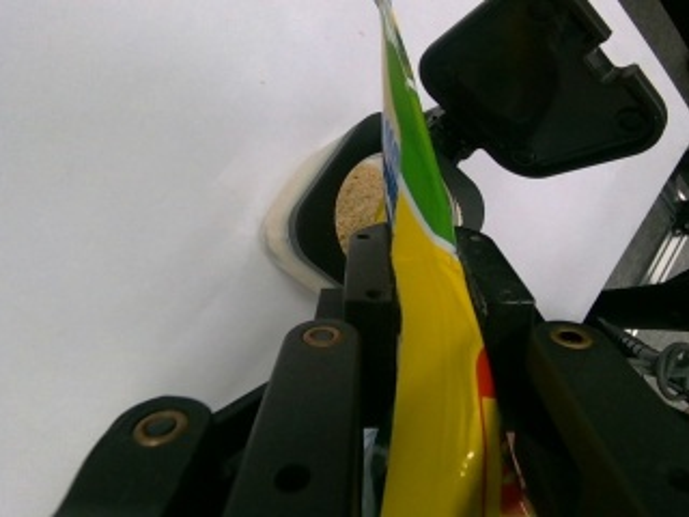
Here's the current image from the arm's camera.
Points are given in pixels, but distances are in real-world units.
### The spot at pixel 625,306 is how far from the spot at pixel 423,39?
About 38.9 cm.

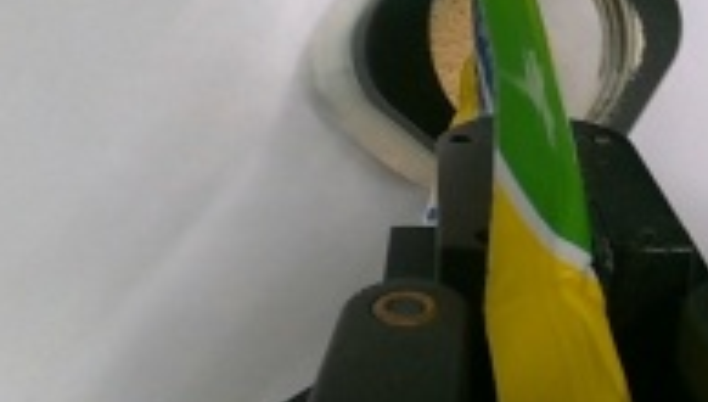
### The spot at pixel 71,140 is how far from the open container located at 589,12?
About 15.4 cm.

